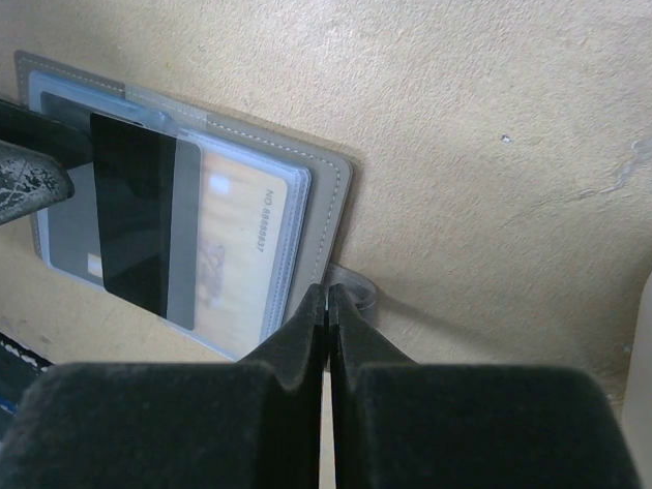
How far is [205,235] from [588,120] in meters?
0.140

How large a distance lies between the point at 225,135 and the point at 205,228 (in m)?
0.039

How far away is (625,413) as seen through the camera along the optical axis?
12.8cm

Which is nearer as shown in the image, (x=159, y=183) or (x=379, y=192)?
(x=379, y=192)

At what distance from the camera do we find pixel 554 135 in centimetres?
11.6

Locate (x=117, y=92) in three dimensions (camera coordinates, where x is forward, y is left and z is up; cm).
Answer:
(16.7, 8.6, 6.2)

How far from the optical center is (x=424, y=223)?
0.459 feet

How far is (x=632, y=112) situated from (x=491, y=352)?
88 mm

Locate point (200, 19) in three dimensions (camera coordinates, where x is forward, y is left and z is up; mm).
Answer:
(143, 44, 79)

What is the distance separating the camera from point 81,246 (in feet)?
0.668

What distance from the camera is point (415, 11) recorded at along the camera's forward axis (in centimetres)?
11.8

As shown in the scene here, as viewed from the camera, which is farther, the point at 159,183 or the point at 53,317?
the point at 53,317

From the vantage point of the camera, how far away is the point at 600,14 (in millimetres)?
103

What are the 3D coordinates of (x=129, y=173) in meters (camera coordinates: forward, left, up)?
(0.172, 0.083, 0.030)

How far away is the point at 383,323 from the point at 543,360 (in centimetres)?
5.8

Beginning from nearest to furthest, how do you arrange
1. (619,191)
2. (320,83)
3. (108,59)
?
(619,191), (320,83), (108,59)

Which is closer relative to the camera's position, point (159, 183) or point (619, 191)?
point (619, 191)

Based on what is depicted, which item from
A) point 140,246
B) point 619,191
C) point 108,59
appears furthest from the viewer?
point 140,246

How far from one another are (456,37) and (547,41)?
0.024m

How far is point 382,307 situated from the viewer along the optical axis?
0.158 m

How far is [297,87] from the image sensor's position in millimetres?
139

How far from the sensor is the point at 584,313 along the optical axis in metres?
0.131

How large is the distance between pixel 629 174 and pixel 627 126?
13 millimetres
